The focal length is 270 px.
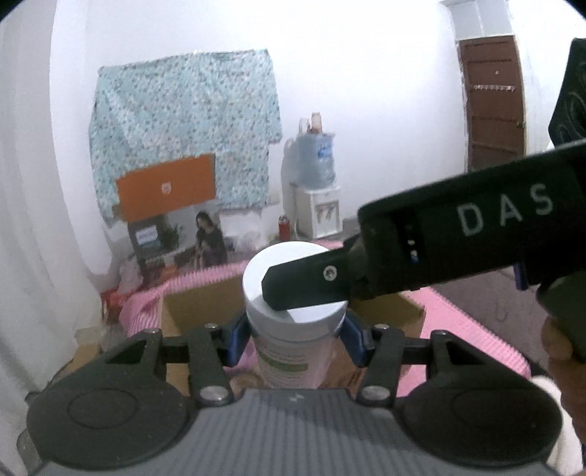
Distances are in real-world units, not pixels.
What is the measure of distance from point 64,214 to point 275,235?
1.476 m

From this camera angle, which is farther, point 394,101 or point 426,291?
point 394,101

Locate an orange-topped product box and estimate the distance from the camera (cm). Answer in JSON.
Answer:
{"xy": [172, 216], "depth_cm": 114.1}

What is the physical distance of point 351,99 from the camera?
195.4cm

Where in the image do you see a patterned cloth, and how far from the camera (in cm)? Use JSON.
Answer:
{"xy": [183, 125], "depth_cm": 160.1}

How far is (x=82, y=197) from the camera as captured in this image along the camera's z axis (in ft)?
3.977

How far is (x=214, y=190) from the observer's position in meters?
1.202

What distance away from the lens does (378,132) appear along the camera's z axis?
213.2 centimetres

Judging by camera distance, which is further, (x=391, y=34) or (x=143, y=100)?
(x=391, y=34)

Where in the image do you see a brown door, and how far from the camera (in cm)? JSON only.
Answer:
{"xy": [494, 103], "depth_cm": 200.2}

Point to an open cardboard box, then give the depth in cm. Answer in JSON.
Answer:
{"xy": [198, 311], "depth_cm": 41.1}

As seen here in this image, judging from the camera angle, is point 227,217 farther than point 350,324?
Yes

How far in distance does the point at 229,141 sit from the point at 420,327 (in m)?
1.793

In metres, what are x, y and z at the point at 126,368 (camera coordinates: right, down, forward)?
(-0.049, 0.035, 0.062)

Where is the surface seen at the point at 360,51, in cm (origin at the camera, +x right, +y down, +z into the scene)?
(54.6, -167.1, 183.1)

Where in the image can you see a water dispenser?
(315,183)

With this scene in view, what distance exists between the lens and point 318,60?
1.759m

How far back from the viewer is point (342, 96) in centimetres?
192.0

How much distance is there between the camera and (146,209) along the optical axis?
1.061 metres

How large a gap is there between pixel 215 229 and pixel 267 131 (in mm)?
955

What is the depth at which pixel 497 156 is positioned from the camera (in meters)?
2.246

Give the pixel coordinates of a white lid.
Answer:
(269, 260)

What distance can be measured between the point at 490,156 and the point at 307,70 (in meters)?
2.174
